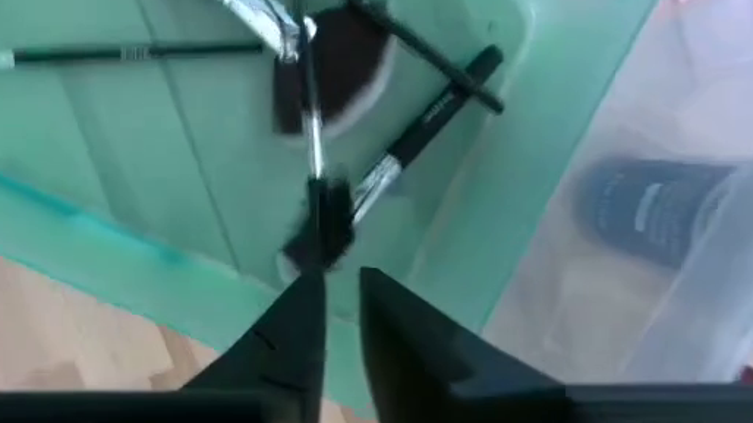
### Is the thin brush at (364, 3) located at the right of the gripper, in this picture?
yes

### Estimate how much forward motion is left before the fingertips draw level with the thin brush at (364, 3). (in m) Just the number.
0.128

